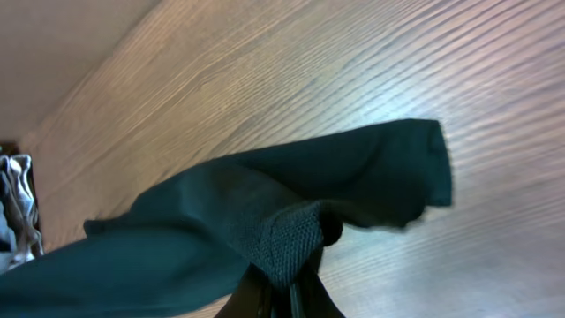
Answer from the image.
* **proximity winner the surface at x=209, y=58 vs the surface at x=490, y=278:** The surface at x=490, y=278.
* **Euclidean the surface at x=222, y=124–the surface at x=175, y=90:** 4.3 inches.
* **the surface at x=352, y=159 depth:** 12.1 inches.
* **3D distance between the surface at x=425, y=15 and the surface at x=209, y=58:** 11.0 inches.
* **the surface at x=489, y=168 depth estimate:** 10.3 inches.
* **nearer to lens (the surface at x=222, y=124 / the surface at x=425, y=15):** The surface at x=425, y=15.
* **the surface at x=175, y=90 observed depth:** 17.4 inches.
